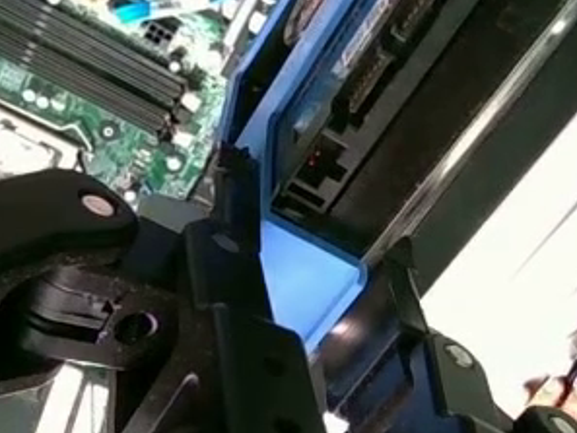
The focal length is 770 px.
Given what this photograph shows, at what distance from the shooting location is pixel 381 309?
0.136 m

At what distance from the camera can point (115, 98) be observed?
40.9 centimetres

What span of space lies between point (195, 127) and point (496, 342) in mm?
251

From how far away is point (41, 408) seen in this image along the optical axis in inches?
18.31

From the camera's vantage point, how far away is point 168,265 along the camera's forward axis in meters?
0.111

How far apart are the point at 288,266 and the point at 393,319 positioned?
20mm

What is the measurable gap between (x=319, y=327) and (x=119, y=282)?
0.048 meters

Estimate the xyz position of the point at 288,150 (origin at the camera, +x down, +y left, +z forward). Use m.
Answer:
(-0.012, 0.000, 0.140)

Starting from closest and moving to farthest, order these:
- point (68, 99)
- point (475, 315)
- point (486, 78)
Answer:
point (486, 78) < point (68, 99) < point (475, 315)

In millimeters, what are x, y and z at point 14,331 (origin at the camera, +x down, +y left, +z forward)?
(15, 36, 99)

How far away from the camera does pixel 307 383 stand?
0.088 m

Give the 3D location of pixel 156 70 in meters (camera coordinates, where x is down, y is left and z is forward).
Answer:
(-0.075, 0.068, 0.402)

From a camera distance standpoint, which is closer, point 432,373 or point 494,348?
point 432,373

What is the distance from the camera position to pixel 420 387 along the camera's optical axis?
116mm

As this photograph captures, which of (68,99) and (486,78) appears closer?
(486,78)

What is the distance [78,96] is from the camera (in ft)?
1.341

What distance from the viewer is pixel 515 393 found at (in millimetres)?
537

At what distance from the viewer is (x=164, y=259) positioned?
0.367 feet

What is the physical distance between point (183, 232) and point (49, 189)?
2.2cm

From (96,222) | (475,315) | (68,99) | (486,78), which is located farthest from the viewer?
(475,315)

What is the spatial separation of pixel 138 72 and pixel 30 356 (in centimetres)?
31.7

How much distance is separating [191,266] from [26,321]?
23 millimetres

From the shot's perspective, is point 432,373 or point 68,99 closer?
point 432,373
